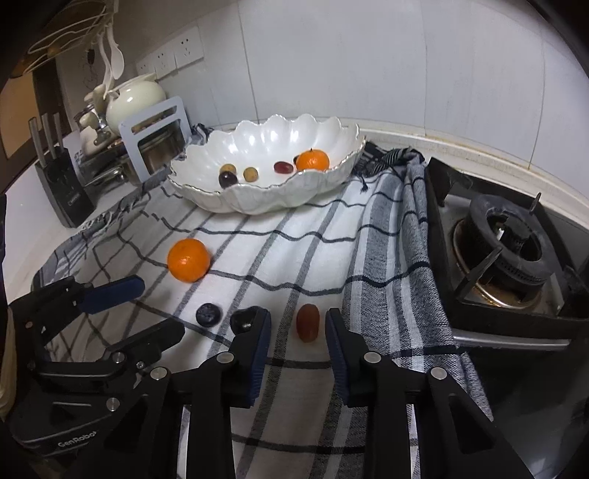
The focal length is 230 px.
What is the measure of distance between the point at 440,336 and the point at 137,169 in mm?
530

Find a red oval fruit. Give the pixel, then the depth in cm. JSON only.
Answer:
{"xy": [307, 321], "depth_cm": 16.2}

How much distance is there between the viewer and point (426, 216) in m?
0.183

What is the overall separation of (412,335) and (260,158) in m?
0.362

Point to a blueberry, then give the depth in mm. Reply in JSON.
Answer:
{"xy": [208, 314], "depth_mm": 173}

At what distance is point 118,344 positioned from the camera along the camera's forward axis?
0.084 m

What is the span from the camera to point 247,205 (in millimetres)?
223

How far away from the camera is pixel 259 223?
263mm

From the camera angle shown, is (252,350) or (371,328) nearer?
(252,350)

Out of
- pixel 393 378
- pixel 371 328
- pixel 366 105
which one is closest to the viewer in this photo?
pixel 393 378

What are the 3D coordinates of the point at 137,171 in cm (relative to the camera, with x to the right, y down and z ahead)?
(-32.9, -16.7, 35.8)

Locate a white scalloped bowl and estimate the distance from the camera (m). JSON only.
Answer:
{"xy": [331, 184], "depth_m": 0.242}

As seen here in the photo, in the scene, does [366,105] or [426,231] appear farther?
[366,105]

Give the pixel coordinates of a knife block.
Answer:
(62,184)

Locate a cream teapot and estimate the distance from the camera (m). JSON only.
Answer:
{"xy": [134, 99], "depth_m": 0.307}

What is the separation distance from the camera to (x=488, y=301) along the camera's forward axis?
14.4 centimetres

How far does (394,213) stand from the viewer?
239 millimetres

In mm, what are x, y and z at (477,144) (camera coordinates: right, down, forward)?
(336, -204, 288)

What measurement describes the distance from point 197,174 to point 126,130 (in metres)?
0.205

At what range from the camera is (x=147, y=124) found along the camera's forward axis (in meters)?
0.351

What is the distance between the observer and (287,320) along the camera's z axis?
0.557 feet

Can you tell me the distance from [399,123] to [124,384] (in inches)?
18.91

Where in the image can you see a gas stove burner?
(504, 251)
